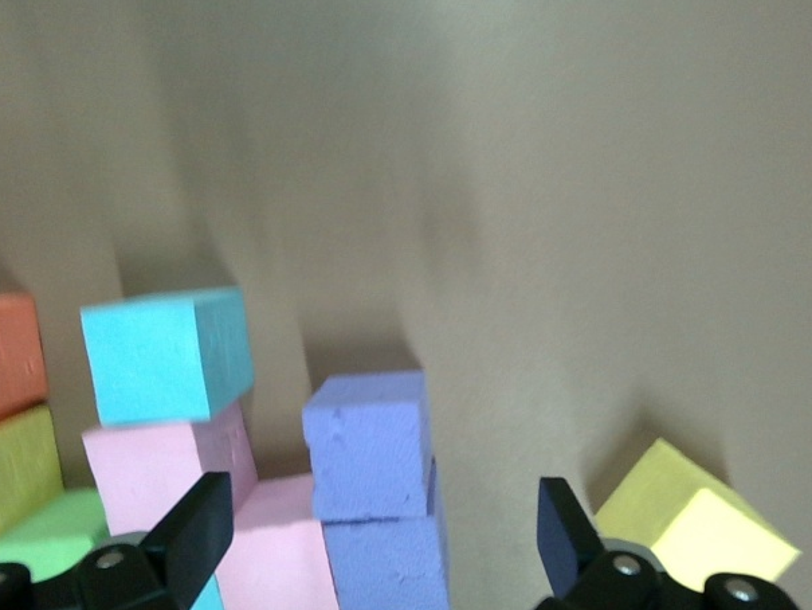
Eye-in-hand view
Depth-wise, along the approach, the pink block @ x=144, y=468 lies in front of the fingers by 9.9 centimeters.
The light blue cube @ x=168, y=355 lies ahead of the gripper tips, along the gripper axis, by 9.4 centimeters.
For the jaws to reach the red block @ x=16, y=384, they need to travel 22.7 centimeters to the left, 0.4 centimeters up and 13.9 centimeters forward.
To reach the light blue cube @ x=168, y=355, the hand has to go left.
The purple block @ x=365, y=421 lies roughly 8.8 centimeters from the fingertips.
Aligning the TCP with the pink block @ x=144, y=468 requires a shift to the left.
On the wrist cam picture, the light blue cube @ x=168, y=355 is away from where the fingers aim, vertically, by 3.0 centimeters up.
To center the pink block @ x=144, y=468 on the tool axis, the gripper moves 13.1 centimeters to the left and 3.0 centimeters down.
